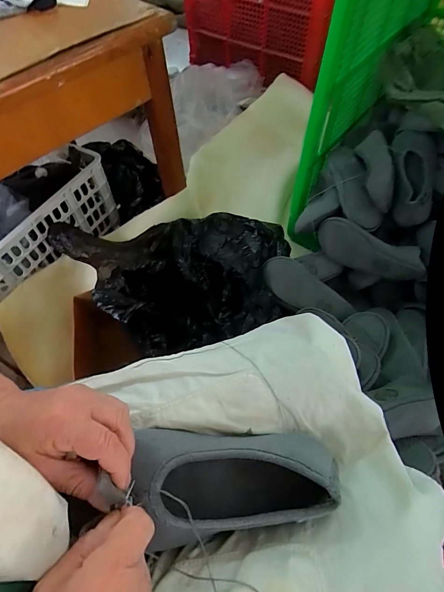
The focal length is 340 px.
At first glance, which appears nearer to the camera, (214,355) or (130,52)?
(214,355)

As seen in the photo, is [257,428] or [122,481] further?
[257,428]

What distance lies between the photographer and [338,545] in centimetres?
27.5

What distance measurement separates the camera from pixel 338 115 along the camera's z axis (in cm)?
80.3

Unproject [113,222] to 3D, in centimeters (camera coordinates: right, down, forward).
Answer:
(-31.6, -21.4, 98.1)

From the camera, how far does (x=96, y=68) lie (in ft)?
1.639

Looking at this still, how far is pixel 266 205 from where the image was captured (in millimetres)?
1024

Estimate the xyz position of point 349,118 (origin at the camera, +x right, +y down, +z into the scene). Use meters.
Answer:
(0.323, -0.449, 0.865)

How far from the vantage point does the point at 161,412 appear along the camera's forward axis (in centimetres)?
33.1

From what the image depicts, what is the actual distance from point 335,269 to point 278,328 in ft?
1.444

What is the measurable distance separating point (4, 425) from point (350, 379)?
320 mm

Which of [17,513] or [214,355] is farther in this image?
[214,355]

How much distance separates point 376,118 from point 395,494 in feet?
3.065

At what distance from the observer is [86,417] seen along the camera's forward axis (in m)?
0.251

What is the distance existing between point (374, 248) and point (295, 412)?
51.4cm

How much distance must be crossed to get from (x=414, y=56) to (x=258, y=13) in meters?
0.728

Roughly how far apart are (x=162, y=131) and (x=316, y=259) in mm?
445

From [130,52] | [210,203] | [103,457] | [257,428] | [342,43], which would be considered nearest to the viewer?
[103,457]

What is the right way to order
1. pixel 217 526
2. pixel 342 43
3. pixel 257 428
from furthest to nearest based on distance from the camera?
pixel 342 43, pixel 257 428, pixel 217 526

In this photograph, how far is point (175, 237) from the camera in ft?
2.381

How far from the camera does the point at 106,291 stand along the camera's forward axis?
24.72 inches

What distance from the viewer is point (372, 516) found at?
0.284 meters

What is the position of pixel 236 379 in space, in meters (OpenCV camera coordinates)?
(0.014, 0.087, 0.347)
